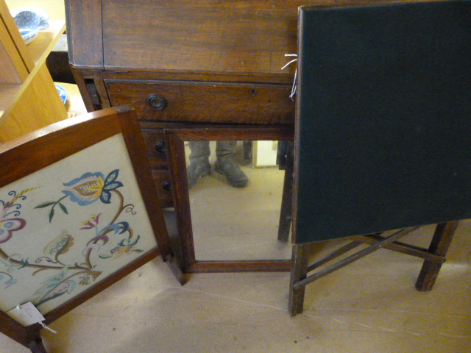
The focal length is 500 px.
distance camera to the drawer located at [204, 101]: 1.393 m
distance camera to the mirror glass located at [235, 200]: 1.622 m
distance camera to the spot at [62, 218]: 1.266 m
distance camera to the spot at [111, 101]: 1.407 m
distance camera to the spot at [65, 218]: 1.271 m
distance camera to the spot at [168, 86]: 1.363 m
